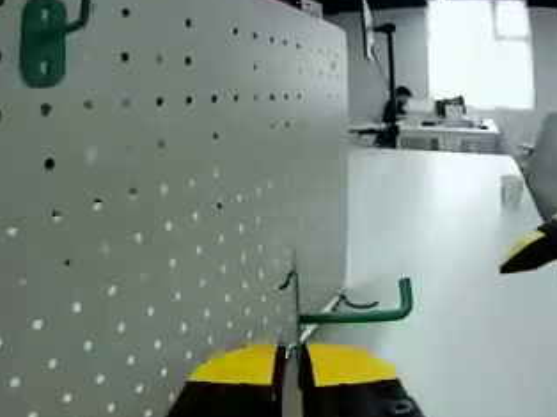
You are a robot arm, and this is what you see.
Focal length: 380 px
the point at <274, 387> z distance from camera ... 3 inches
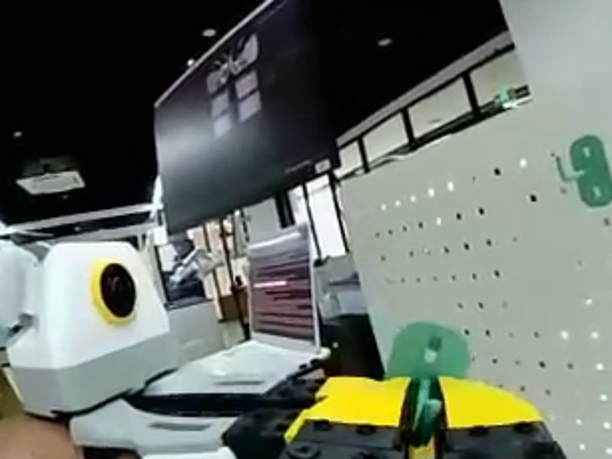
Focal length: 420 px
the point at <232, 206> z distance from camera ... 33 inches
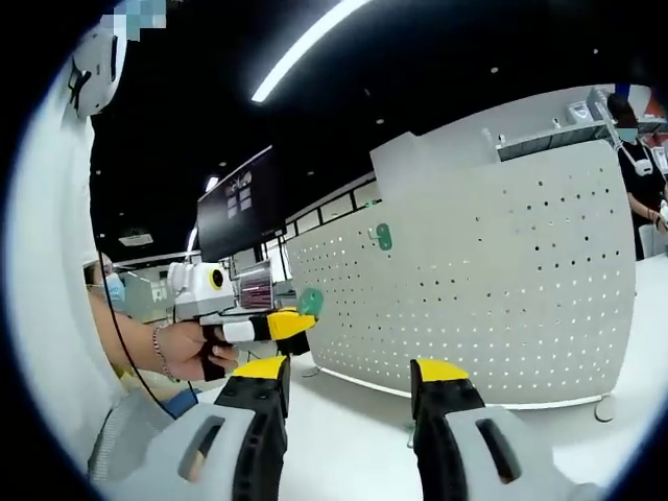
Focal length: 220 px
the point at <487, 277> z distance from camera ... 10 inches
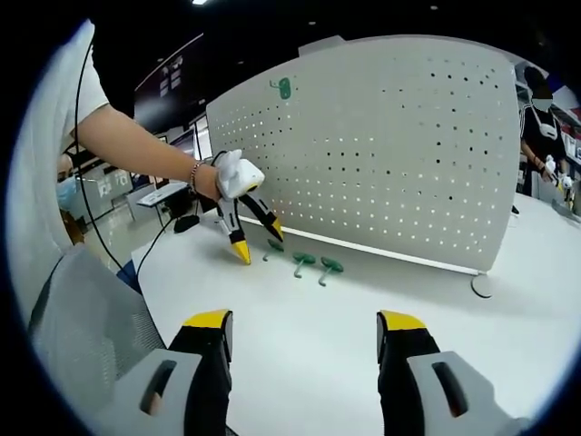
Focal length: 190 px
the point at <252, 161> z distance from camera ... 17 inches
